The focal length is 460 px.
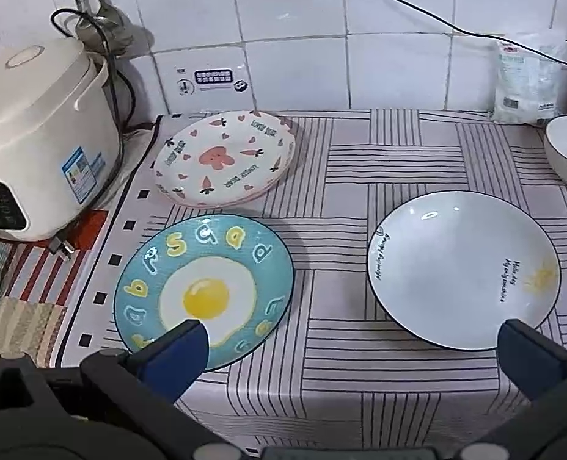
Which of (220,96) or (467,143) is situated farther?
(220,96)

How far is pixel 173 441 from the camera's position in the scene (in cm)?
6.6

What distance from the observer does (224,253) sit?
524mm

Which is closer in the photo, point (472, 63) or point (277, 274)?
point (277, 274)

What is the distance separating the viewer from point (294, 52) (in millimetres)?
634

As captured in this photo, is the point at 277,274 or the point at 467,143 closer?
the point at 277,274

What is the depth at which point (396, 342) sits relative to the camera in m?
0.42

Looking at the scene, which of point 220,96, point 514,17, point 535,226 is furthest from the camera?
point 220,96

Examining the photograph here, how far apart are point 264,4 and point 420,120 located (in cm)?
28.6

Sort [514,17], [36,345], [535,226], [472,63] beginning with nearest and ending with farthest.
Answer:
[535,226] → [36,345] → [514,17] → [472,63]

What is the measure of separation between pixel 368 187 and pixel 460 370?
0.27 m

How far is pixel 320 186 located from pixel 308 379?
26.0 centimetres

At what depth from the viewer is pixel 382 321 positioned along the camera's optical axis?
17.31 inches

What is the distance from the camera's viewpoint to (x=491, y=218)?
474 millimetres

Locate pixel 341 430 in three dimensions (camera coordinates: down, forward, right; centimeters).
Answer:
(21.0, 44.1, 5.5)

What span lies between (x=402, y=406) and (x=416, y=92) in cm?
46.8

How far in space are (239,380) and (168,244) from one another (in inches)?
7.38

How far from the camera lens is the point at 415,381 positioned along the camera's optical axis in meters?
0.39

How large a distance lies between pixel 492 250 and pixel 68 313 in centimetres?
50.1

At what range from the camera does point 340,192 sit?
569mm

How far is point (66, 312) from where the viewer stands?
20.07 inches

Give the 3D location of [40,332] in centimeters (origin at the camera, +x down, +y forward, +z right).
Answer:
(12.5, 49.7, -30.5)

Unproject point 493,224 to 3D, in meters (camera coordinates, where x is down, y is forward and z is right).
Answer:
(-0.005, 0.471, 0.233)
